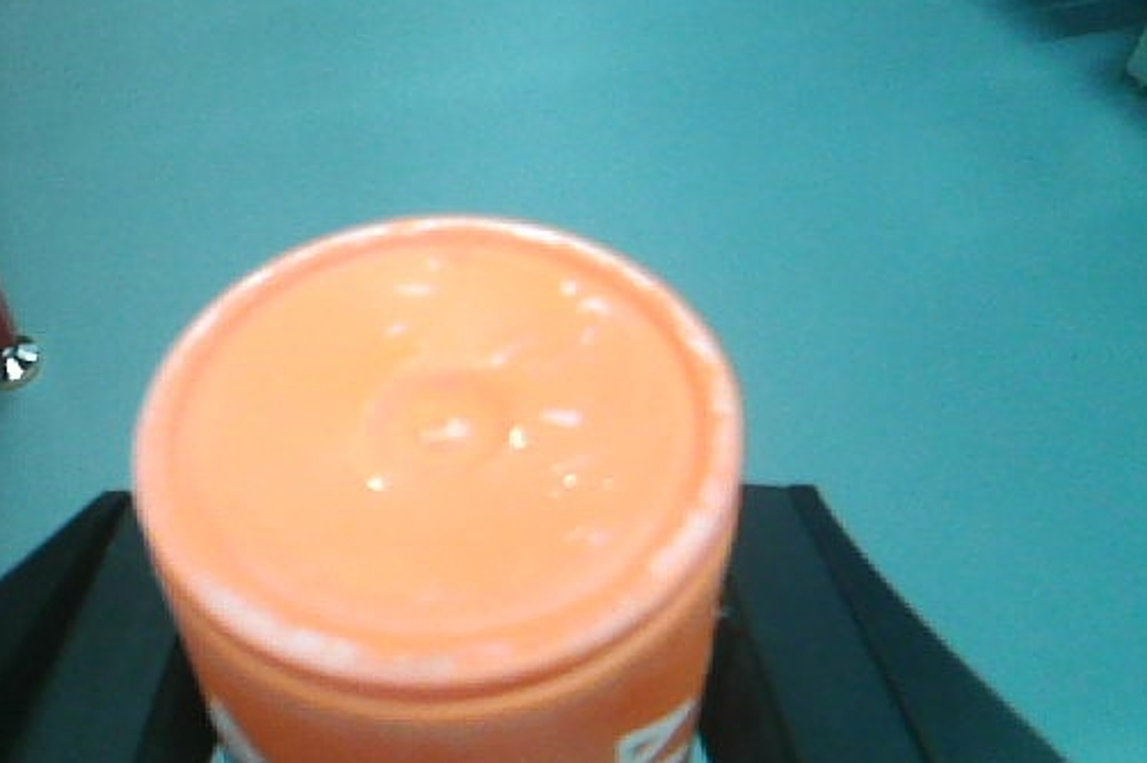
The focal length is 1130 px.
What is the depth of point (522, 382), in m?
0.106
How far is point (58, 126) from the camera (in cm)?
179.9
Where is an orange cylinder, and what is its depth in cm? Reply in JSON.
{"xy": [439, 403], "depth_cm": 10.6}
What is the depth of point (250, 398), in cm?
10.6
